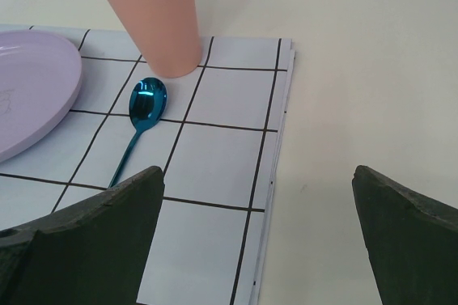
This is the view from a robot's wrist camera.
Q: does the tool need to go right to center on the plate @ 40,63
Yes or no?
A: No.
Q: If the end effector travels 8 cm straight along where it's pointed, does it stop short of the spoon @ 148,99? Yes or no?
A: Yes.
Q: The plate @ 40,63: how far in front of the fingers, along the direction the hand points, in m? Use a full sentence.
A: The plate @ 40,63 lies ahead of the gripper tips, along the gripper axis, by 0.221 m.
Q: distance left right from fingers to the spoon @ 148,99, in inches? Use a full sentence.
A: The left-right offset of the spoon @ 148,99 with respect to the end effector is 4.2 in left.
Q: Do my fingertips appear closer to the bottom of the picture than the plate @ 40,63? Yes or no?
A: Yes.
